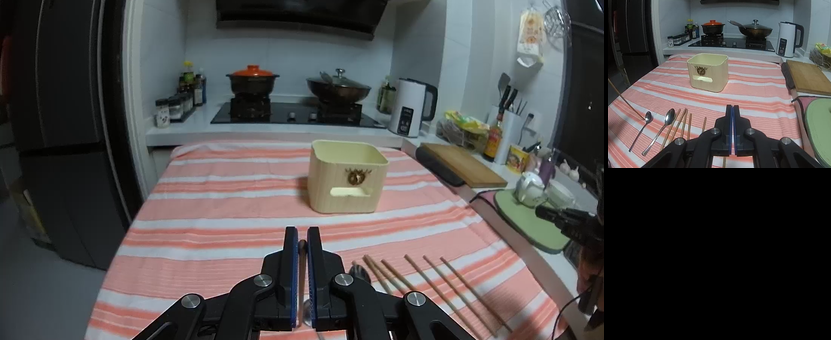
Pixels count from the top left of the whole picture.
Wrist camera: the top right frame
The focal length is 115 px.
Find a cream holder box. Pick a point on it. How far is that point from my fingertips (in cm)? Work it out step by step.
Where the fingertips would meet: at (732, 108), depth ≈ 12.9 cm
Cream holder box: at (708, 73), depth ≈ 45.1 cm
Forward = object depth − fingertip depth = 45.1 − 12.9 = 32.2 cm
Right of the fingertips ≈ -9.2 cm
Down from the fingertips ≈ -5.1 cm
Distance = √(forward² + right² + down²) = √(32.2² + (-9.2)² + (-5.1)²) = 33.9 cm
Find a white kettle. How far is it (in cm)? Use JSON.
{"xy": [787, 41], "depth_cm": 68.2}
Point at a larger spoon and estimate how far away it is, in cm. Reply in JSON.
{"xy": [670, 117], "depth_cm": 32.8}
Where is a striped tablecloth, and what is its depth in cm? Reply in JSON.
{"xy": [752, 90], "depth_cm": 49.6}
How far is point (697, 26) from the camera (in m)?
1.285
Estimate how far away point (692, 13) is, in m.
1.267
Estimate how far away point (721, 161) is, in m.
0.229
